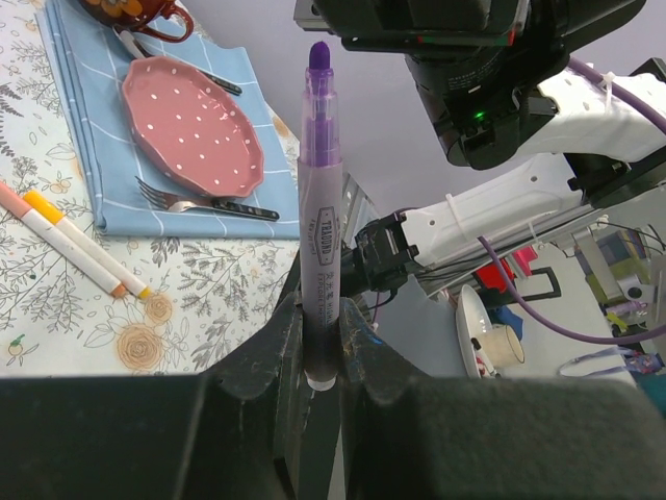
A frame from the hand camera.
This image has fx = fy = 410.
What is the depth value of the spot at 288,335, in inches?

About 4.0 in.

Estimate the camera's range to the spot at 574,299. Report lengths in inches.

About 98.0 in.

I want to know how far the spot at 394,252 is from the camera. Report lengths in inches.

About 20.0 in.

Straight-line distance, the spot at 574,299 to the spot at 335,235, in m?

About 2.852 m.

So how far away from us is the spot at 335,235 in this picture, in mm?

About 106 mm.

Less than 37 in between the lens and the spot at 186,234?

Yes.

